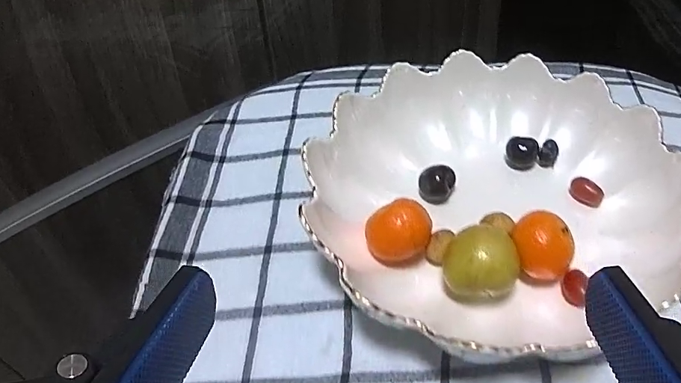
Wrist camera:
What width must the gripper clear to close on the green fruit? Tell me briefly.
About 47 millimetres.
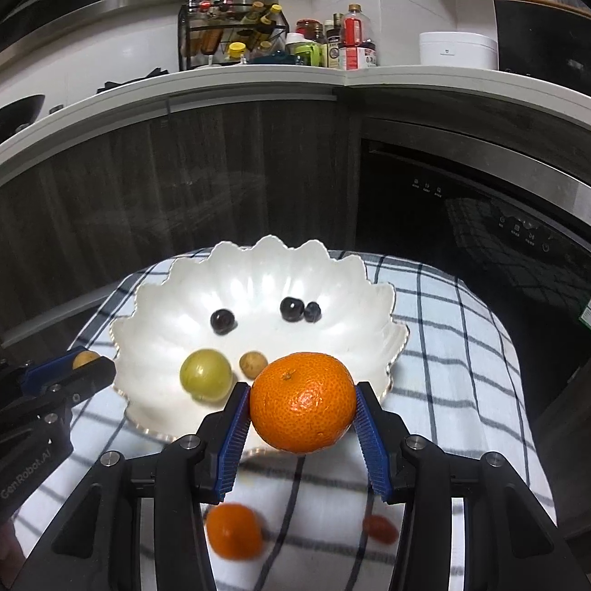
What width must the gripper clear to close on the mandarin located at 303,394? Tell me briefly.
About 42 millimetres.
